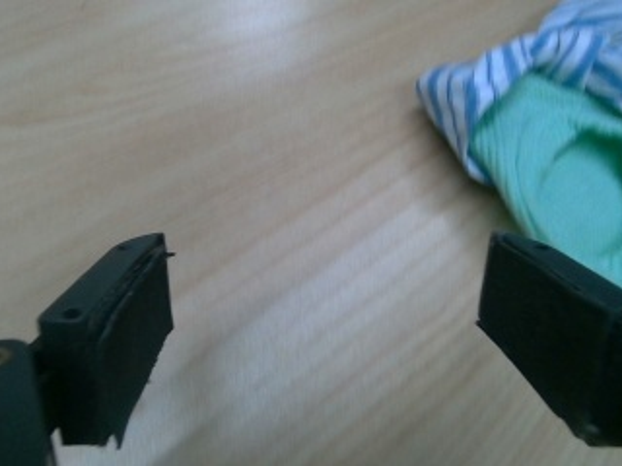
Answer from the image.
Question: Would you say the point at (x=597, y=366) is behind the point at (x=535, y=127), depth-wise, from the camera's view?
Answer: nope

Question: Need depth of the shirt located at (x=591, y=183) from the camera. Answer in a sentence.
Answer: The range from the camera to the shirt located at (x=591, y=183) is 0.164 meters.

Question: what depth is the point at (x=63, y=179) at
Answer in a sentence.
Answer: The camera is separated from the point at (x=63, y=179) by 0.152 meters.

